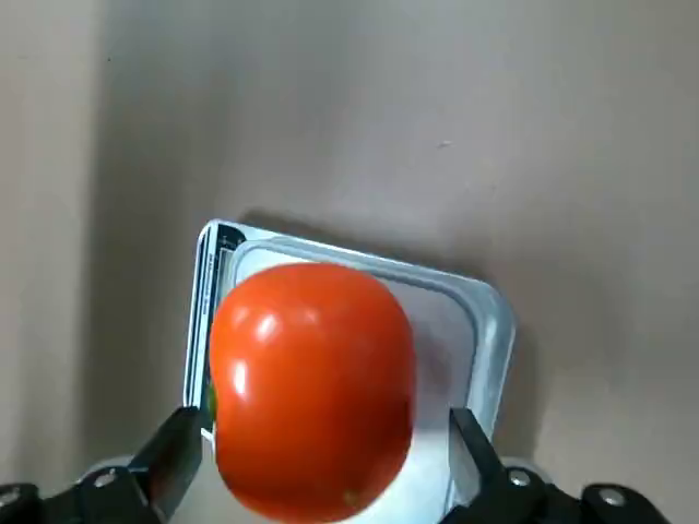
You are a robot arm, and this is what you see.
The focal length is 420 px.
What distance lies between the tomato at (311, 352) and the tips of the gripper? 3.9 cm, roughly.
